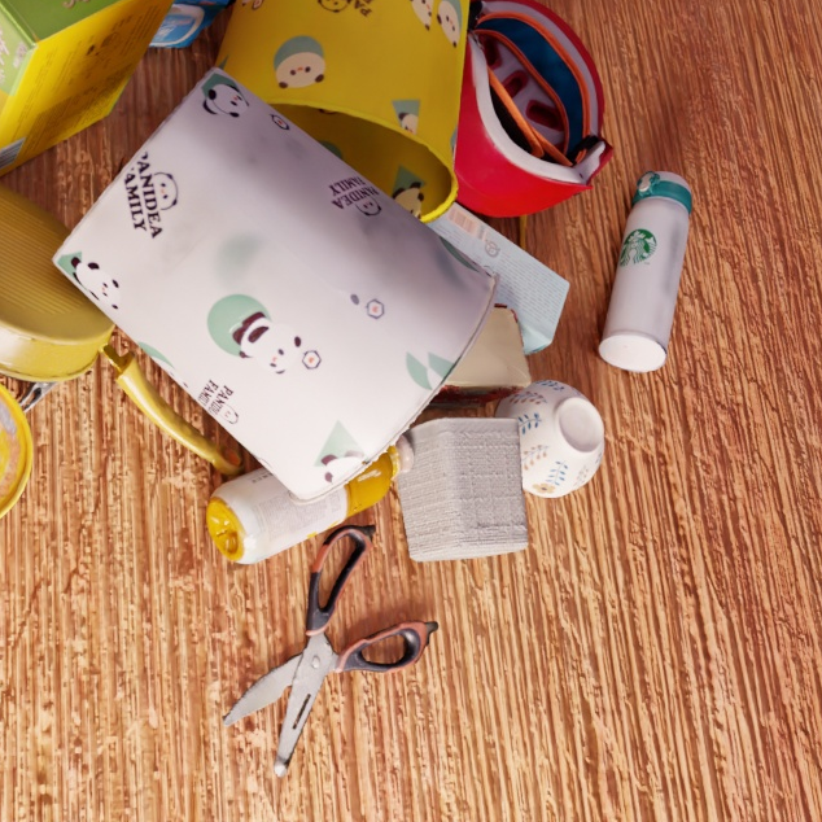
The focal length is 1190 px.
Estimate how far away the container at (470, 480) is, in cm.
103.9
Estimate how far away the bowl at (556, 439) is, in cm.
112.7
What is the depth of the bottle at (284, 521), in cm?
98.3
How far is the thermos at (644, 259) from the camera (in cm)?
124.8
